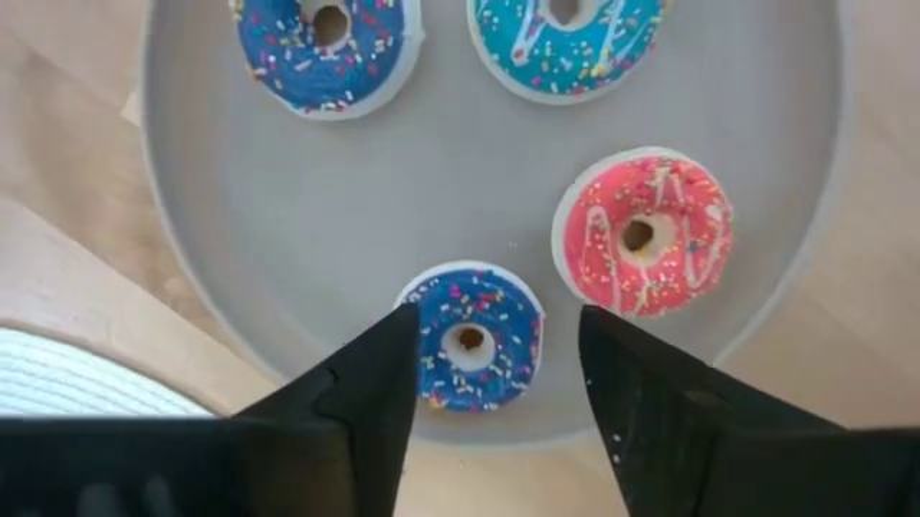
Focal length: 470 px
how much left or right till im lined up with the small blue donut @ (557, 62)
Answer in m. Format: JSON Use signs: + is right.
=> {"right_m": 0.014}
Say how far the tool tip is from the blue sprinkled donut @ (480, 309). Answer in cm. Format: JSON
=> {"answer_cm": 3.0}
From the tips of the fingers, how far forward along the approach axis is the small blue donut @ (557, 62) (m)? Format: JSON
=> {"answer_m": 0.031}
